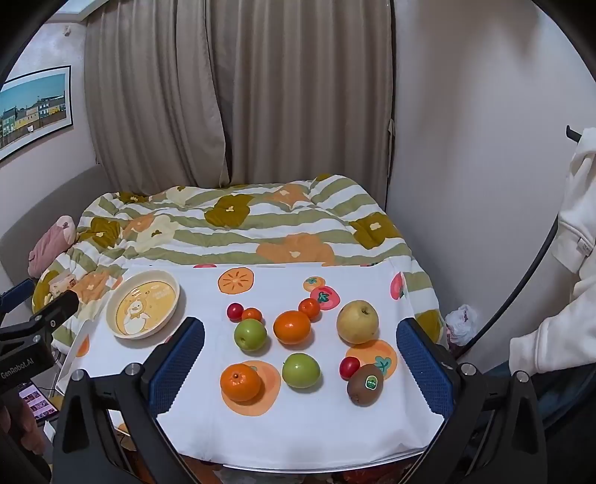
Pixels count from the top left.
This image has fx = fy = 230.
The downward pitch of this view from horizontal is 34 degrees.
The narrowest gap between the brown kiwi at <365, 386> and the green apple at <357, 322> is 5cm.
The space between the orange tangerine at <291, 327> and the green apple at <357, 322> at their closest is 4cm.
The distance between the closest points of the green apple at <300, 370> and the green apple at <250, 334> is 6cm.
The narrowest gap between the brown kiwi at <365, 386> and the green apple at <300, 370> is 4cm.
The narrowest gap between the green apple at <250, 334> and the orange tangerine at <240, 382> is 4cm.
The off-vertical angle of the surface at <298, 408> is 90 degrees.
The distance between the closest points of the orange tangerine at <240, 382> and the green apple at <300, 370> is 3cm.
